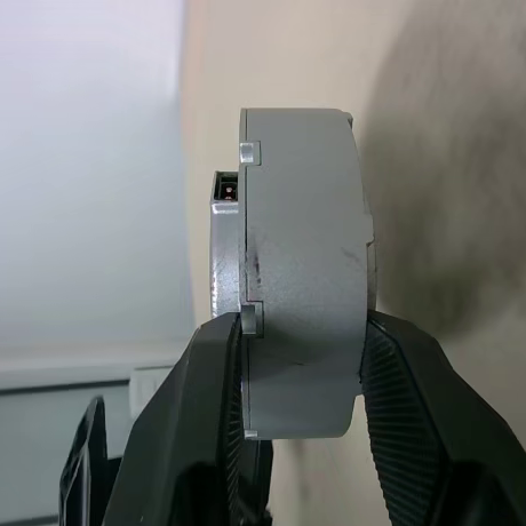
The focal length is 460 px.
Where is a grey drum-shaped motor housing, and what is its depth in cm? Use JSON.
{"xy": [293, 268], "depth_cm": 8.9}
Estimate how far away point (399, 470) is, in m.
0.07
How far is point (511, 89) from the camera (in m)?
0.10
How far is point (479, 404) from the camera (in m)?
0.07
